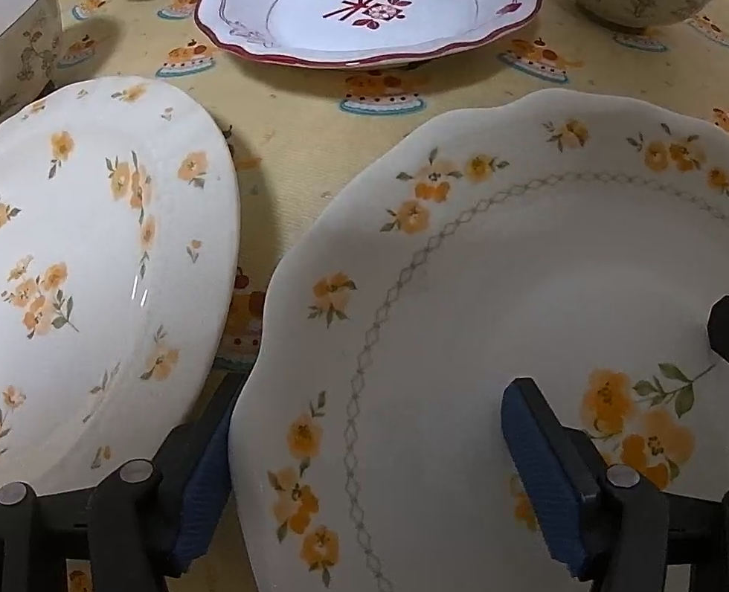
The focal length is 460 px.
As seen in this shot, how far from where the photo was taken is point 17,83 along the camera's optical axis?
17.4 centimetres

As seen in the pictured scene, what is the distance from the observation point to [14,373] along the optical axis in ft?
0.46

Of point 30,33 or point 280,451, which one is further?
point 30,33

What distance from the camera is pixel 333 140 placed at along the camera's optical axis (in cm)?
17.8

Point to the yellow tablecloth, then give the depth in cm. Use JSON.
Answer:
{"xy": [298, 168], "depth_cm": 17.4}

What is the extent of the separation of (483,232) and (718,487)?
0.11m

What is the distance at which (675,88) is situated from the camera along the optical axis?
180 millimetres

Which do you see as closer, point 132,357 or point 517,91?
point 132,357

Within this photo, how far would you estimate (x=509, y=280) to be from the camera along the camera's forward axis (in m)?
0.13

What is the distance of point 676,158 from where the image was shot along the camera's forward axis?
130 millimetres

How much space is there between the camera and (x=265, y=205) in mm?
168

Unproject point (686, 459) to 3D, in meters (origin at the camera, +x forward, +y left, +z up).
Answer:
(0.108, -0.097, -0.052)

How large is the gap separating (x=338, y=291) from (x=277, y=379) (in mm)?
29

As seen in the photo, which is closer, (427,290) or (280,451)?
(280,451)

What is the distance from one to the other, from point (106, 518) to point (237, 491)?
0.116ft

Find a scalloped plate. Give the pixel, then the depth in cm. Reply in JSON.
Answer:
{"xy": [559, 339], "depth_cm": 12.8}

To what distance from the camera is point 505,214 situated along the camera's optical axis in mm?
138

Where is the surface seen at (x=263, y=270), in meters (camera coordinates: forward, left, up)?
(0.156, 0.035, 0.009)

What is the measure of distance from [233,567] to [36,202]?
176 mm

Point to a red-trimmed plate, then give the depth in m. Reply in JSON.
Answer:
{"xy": [373, 1], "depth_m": 0.215}

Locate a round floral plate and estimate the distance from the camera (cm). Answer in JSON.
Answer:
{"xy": [53, 294], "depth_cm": 15.4}
